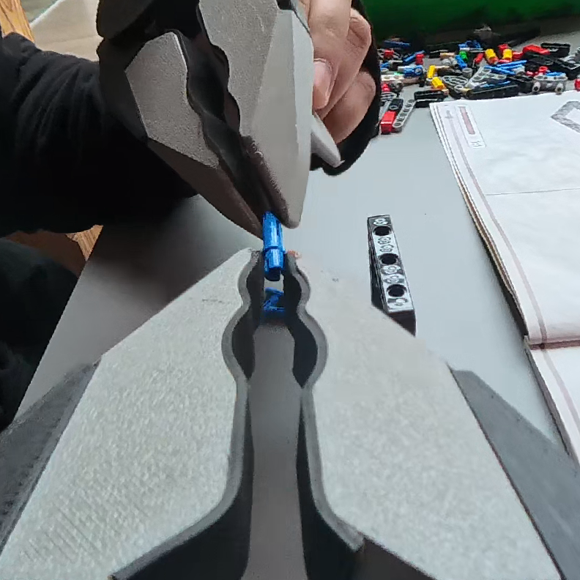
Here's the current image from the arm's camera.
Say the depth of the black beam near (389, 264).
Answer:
19.7 centimetres.
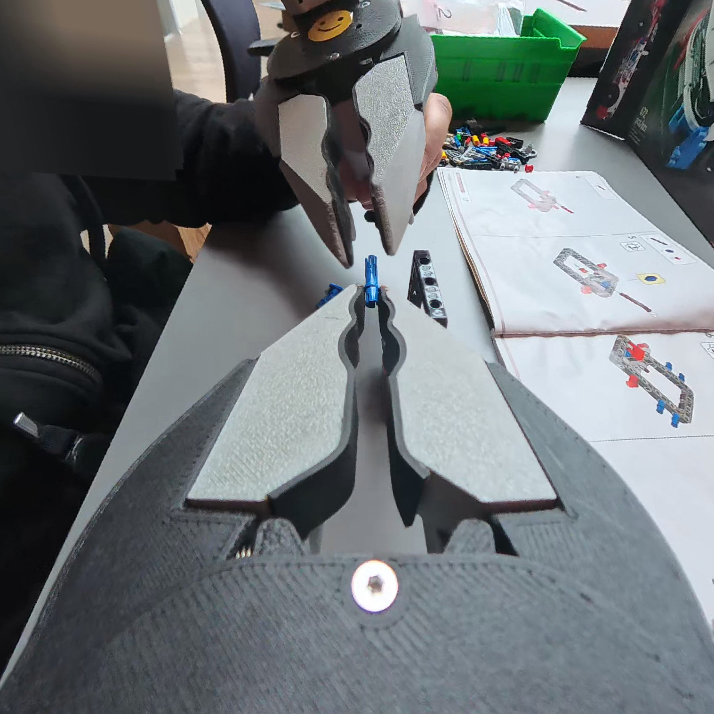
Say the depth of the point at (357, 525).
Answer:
20.4 centimetres.
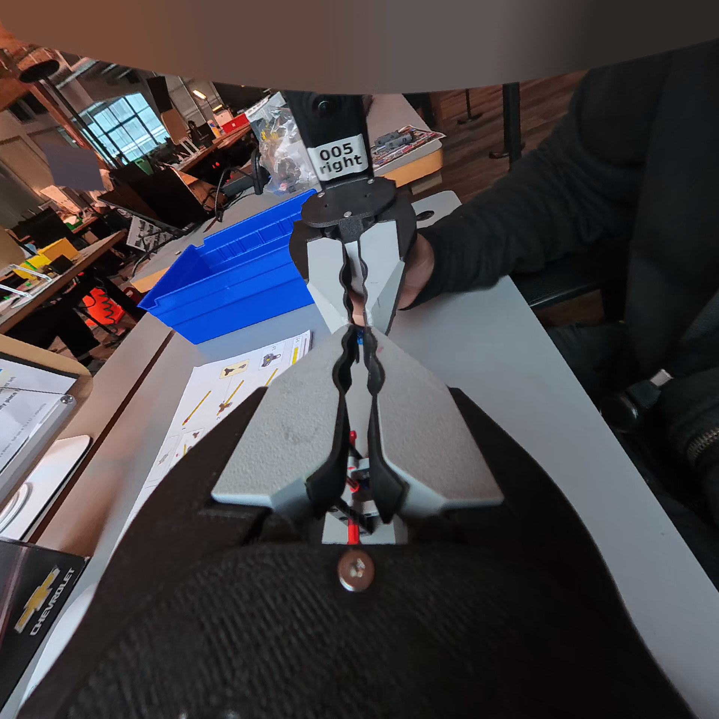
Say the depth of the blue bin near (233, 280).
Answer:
43.0 centimetres.
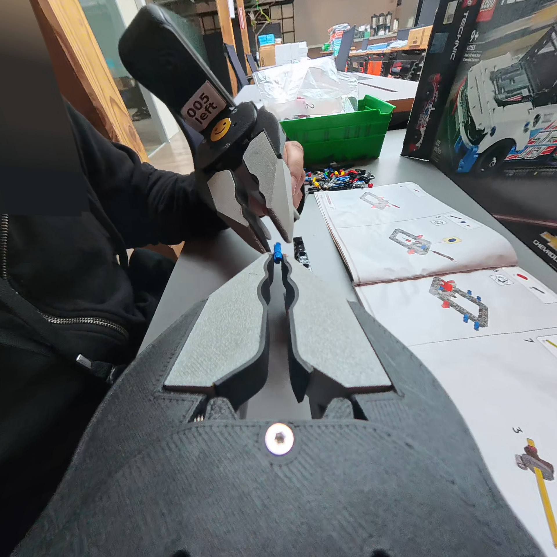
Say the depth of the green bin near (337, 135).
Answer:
53.4 centimetres.
